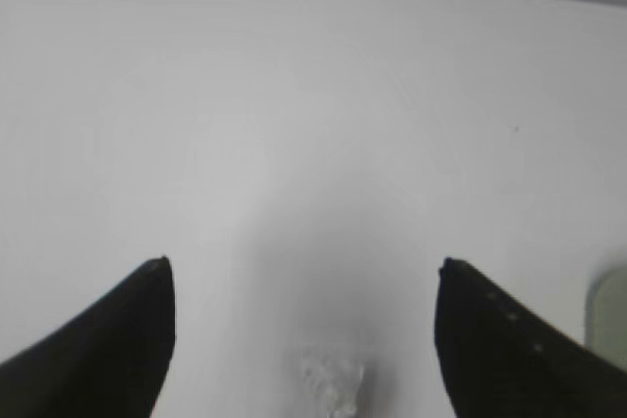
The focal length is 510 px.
the crumpled tissue at pixel (332, 386) side relative to gripper (left/right): Right
fingers-to-crumpled tissue at pixel (332, 386) vertical offset, gripper frame: Down by 19.7 centimetres
